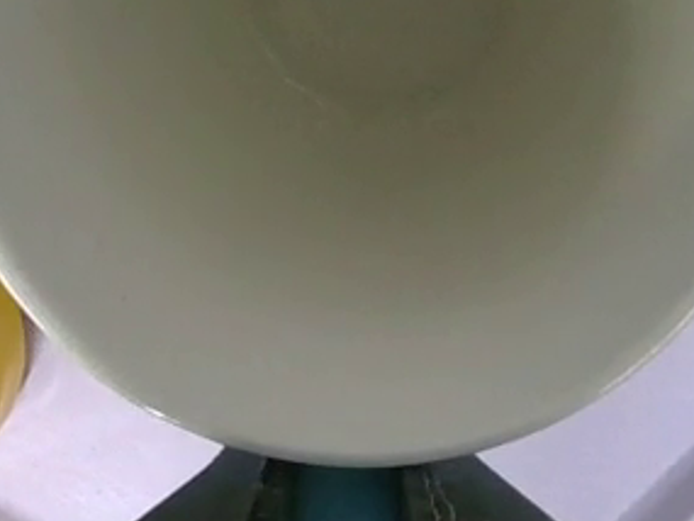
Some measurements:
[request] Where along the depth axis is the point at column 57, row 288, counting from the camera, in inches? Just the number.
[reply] 3.8
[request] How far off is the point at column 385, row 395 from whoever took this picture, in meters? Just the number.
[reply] 0.103
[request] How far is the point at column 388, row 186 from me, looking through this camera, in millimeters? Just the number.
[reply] 132
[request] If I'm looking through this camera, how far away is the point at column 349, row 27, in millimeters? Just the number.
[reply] 154
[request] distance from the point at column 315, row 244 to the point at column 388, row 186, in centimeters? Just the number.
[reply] 1.7
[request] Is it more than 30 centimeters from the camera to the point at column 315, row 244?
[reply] no
